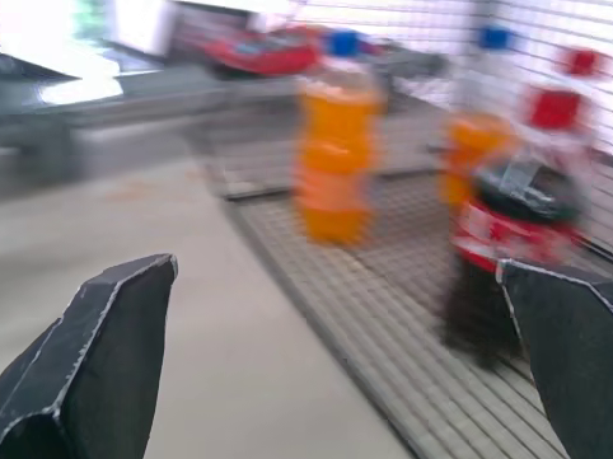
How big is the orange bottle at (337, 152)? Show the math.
Actual span ≈ 15.6 cm
Edges: (334, 243), (343, 31)
Span in the image = sqrt((343 - 334)^2 + (243 - 31)^2) = 212 px
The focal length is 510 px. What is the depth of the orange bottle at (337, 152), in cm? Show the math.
Depth = focal length * actual span / span in the image = 510 * 15.6 / 212 = 37.5 cm
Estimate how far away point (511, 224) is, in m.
0.257
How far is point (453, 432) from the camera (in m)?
0.248
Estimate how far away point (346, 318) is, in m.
0.320
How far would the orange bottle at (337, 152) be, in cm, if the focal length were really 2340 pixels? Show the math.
Depth = focal length * actual span / span in the image = 2340 * 15.6 / 212 = 172.2 cm
